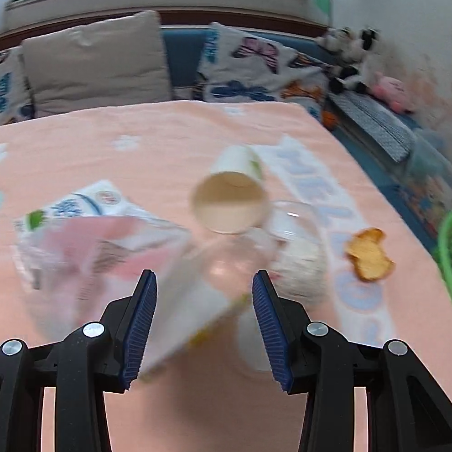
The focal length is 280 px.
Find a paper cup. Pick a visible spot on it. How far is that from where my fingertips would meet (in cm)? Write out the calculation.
Where the fingertips would meet: at (201, 280), depth ≈ 13.1 cm
Paper cup: at (229, 202), depth ≈ 26.1 cm
Ahead = object depth - fingertip depth = 26.1 - 13.1 = 13.0 cm
Right of the fingertips ≈ 2.6 cm
Down from the fingertips ≈ -3.9 cm
Distance = sqrt(ahead^2 + right^2 + down^2) = sqrt(13.0^2 + 2.6^2 + (-3.9)^2) = 13.8 cm
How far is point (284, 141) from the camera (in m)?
0.432
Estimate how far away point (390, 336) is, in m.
0.198
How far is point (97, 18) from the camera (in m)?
1.213
